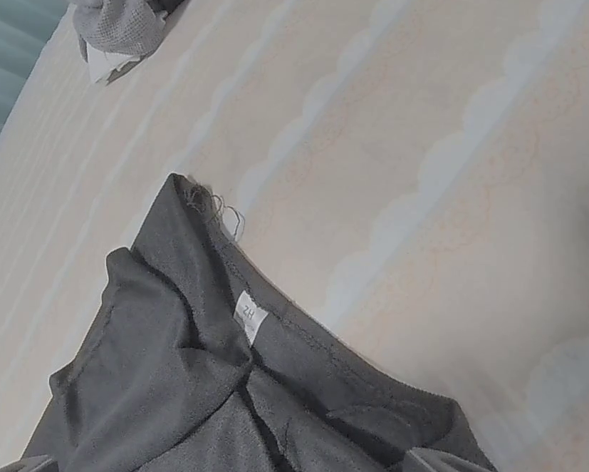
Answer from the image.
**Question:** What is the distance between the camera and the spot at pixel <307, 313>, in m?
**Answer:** 0.150 m.

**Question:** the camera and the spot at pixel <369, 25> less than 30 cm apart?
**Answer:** Yes.

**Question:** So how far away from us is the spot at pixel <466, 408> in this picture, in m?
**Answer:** 0.105 m.

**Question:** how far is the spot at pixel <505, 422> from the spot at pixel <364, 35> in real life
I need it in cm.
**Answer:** 17.6 cm.

